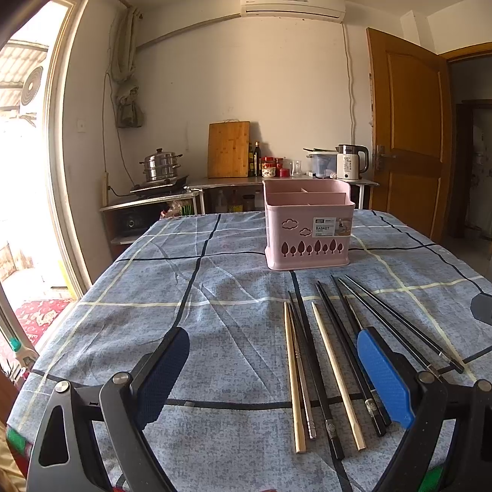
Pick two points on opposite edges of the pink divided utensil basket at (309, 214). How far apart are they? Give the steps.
Actual size ≈ 14.3 cm
Edges: (266, 225), (351, 222)
Apparent size = √((351 - 266)² + (225 - 222)²) = 85 px
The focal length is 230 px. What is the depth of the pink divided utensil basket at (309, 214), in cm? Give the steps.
Distance = focal length · actual size / apparent size = 230 · 14.3 / 85 = 38.7 cm
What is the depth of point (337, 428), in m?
0.151
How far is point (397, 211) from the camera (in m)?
1.539
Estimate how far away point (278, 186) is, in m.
0.416
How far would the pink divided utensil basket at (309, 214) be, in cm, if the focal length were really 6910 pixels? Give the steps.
Distance = focal length · actual size / apparent size = 6910 · 14.3 / 85 = 1162.5 cm
